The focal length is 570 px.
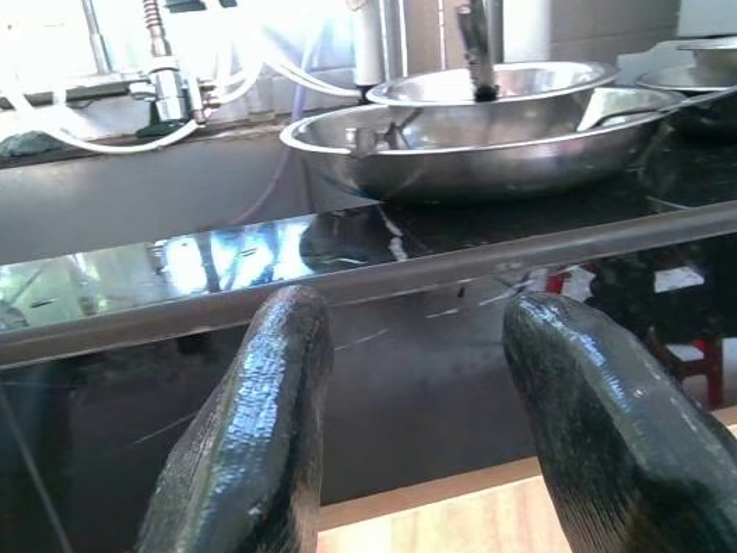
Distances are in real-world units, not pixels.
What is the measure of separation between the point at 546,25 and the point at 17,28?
0.566 metres

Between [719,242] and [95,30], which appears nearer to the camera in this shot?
[719,242]

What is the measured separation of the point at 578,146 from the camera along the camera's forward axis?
22.5 centimetres

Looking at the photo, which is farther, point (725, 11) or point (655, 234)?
point (725, 11)

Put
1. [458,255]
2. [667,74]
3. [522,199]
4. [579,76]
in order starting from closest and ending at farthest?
[458,255]
[522,199]
[579,76]
[667,74]

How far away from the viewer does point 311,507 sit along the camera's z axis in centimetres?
7.1

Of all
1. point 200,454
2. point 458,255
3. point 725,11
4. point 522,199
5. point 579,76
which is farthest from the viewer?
point 725,11

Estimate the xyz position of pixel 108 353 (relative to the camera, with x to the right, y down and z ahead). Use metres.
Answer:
(-0.089, 0.026, 0.191)

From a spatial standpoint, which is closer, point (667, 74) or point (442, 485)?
point (442, 485)

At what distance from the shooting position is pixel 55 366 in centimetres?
18.8

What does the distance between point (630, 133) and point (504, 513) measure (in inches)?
7.09

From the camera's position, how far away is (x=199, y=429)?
64mm

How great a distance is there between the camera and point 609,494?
0.065 meters

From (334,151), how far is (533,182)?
3.42 inches

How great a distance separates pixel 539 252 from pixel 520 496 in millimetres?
126

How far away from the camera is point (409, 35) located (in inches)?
18.37

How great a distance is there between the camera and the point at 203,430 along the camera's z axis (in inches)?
2.48

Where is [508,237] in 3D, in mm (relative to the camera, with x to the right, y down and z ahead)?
(53, -15, 216)

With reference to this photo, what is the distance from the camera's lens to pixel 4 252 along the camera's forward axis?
2.038 feet

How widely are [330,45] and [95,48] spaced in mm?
256

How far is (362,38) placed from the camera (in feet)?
1.864

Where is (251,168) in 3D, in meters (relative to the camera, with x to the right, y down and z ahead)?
(-0.136, -0.124, 0.647)

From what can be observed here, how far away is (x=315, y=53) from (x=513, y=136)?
0.460 m
